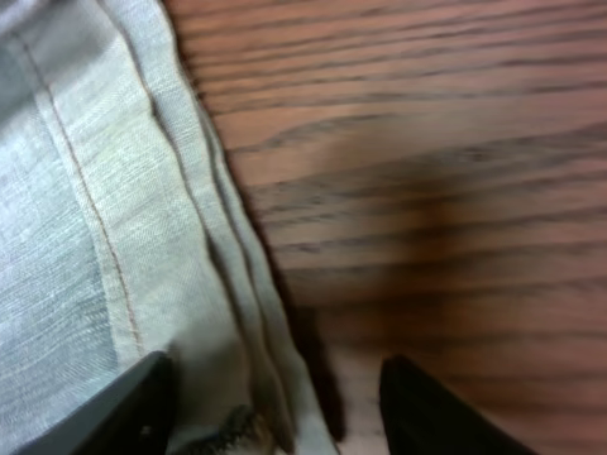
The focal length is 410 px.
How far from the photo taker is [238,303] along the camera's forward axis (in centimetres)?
10.5

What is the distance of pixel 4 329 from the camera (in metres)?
0.123

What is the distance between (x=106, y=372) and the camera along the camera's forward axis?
0.374ft

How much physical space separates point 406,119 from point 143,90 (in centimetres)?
7.0

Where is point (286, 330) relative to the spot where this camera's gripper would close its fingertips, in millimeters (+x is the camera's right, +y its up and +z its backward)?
(2, 7, -15)

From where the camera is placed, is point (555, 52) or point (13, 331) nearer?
point (555, 52)

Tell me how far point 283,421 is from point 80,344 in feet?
0.207

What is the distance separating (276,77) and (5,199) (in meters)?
0.091

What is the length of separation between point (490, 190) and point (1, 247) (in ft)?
0.460

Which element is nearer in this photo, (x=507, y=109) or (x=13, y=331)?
(x=507, y=109)

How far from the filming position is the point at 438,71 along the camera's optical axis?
99 millimetres

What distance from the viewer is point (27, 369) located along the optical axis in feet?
0.398

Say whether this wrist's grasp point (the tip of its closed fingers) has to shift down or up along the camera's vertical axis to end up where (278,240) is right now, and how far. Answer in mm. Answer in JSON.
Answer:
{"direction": "up", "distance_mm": 31}

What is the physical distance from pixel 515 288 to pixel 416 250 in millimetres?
24

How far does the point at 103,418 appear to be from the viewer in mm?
61

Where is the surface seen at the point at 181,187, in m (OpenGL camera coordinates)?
(-0.033, 0.011, -0.107)

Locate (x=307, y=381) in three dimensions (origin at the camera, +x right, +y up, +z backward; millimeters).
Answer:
(1, -41, -110)

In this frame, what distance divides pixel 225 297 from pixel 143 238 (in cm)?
2.9

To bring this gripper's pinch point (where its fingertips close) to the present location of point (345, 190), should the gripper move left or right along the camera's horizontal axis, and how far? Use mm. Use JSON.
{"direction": "right", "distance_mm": 17}

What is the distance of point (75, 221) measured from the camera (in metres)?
0.115

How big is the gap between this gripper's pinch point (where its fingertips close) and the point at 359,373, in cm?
2.6

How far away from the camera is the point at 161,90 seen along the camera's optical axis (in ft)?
0.355

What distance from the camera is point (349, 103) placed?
104 millimetres

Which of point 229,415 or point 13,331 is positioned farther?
point 13,331

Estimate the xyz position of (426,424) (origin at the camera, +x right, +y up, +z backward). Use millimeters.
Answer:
(21, -33, -71)
